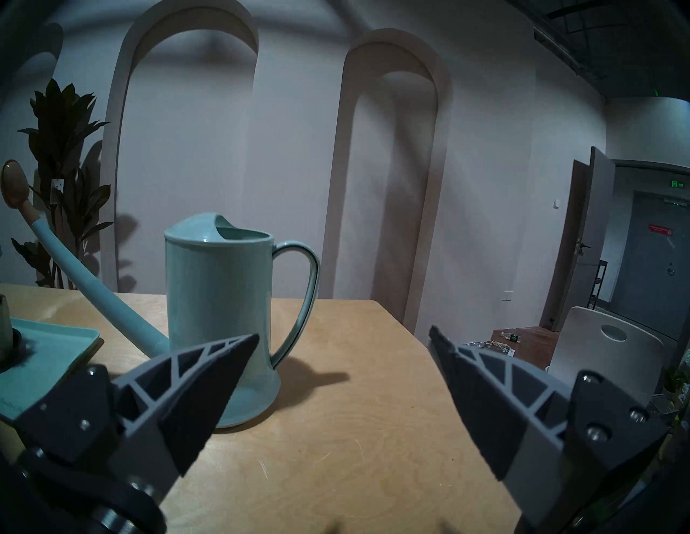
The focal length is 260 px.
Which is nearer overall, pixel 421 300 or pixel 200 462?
pixel 200 462

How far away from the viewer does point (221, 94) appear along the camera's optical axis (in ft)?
4.749

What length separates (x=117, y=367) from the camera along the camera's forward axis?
1.035 ft

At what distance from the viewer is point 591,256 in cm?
247.3

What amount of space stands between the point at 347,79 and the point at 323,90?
1.114ft

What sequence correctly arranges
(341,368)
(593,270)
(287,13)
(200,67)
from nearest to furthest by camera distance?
1. (341,368)
2. (287,13)
3. (200,67)
4. (593,270)

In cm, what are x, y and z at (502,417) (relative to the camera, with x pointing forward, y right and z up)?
(6.3, 4.3, -4.1)

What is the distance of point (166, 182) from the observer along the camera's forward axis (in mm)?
1478

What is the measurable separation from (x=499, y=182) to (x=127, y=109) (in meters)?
2.621

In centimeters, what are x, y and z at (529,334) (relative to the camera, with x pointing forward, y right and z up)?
(245.6, 191.5, -71.1)

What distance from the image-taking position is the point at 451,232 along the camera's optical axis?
6.170 feet

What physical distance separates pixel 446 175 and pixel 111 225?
2.190 meters

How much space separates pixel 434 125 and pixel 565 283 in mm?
2321

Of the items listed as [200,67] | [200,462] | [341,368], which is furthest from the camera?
[200,67]

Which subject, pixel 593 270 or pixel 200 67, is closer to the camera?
pixel 200 67

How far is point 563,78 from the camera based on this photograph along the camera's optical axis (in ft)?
7.022

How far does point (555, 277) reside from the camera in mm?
2565

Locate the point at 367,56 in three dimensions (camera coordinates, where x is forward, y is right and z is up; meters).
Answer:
(1.637, 0.181, 1.439)

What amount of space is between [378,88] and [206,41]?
3.801ft

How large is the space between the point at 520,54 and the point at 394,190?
166.2 cm

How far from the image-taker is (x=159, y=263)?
1.566m

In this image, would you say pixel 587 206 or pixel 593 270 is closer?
pixel 587 206

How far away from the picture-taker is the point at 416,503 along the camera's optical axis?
20.2 cm
